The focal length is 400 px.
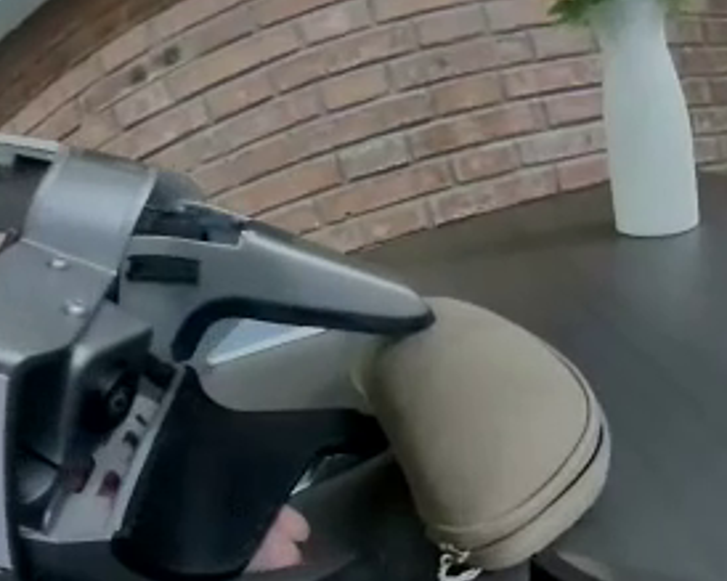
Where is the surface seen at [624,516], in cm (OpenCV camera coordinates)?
(9.0, 7.9, 10.6)

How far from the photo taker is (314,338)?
0.39 meters

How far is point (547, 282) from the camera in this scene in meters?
0.32

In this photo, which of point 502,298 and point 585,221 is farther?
point 585,221

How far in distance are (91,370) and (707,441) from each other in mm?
204

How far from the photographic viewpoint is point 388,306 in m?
0.14

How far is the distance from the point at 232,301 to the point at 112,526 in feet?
0.23

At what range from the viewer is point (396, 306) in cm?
14.6

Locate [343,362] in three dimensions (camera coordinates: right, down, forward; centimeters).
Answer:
(-1.7, 5.6, 31.9)

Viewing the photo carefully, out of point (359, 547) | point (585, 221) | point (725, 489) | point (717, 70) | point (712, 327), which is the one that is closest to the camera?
point (725, 489)

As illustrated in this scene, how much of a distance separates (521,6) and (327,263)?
2.281 feet

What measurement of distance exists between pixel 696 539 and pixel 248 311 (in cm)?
16.7

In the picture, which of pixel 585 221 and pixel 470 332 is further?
pixel 585 221

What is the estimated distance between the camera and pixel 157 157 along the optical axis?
709 mm

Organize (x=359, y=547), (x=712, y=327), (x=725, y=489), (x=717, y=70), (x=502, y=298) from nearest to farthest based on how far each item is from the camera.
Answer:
(x=725, y=489) < (x=359, y=547) < (x=712, y=327) < (x=502, y=298) < (x=717, y=70)

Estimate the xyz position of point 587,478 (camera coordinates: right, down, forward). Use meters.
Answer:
(0.069, 0.059, 0.103)

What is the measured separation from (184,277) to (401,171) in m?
0.61

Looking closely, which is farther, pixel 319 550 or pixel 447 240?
pixel 447 240

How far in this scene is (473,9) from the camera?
0.59 metres

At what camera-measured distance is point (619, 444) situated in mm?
137

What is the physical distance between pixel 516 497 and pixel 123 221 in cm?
13.7

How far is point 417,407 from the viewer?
0.13 metres

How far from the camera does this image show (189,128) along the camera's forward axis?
69.1 cm
